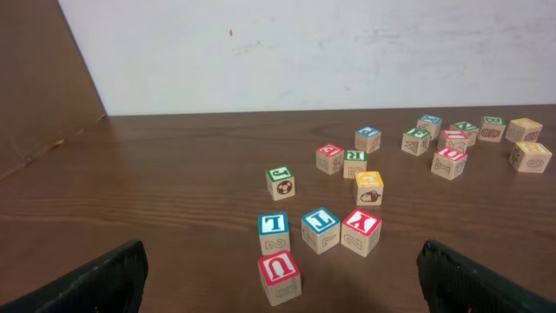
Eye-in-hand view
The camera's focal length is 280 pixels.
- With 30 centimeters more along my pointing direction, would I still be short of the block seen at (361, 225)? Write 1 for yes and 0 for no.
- 0
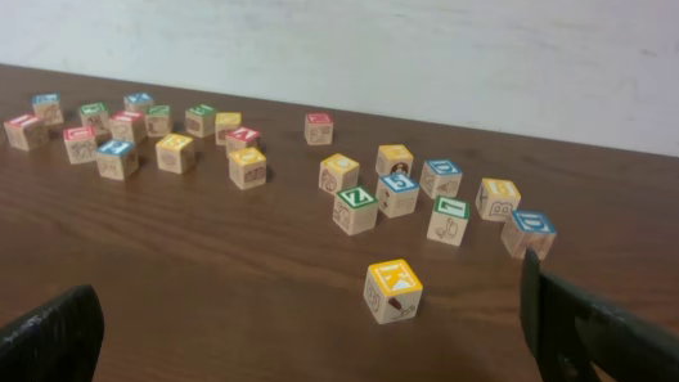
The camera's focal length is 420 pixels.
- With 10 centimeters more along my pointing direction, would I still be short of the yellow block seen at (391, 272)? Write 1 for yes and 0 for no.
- 1
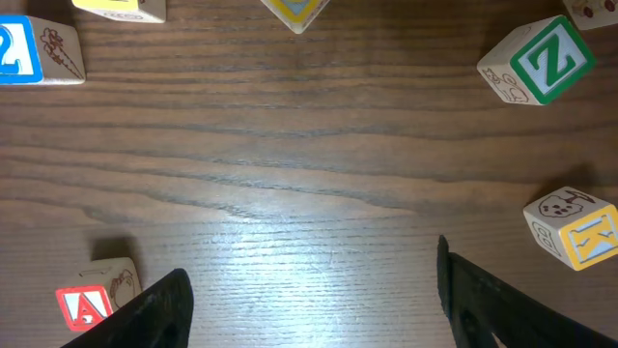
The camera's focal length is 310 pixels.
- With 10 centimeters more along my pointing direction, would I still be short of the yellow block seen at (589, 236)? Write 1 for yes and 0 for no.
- 0
